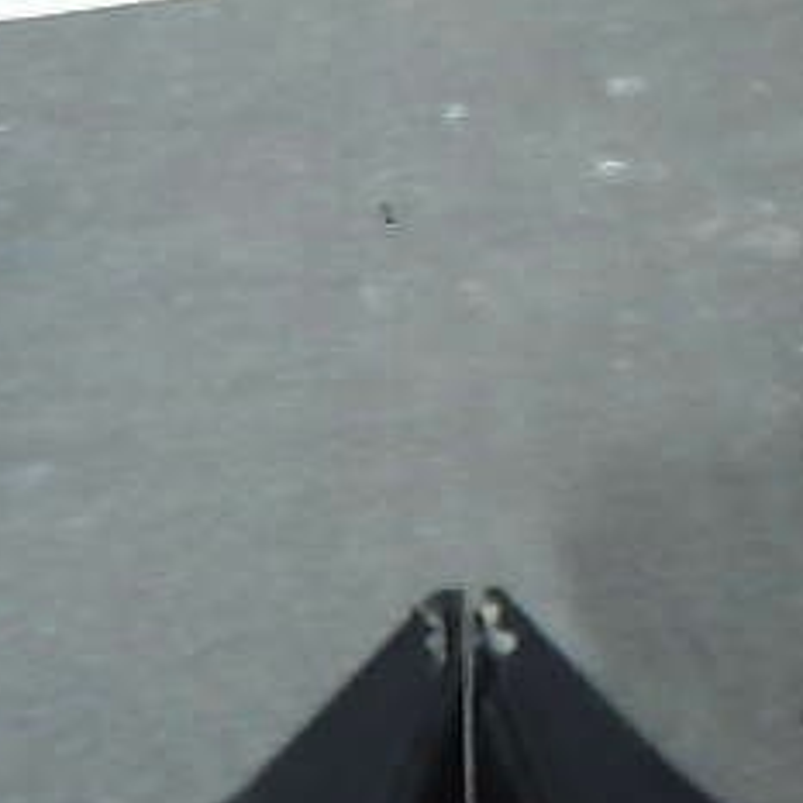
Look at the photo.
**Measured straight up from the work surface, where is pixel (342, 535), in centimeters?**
0.0 cm.

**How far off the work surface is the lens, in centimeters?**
22.1 cm.

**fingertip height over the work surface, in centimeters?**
13.2 cm.

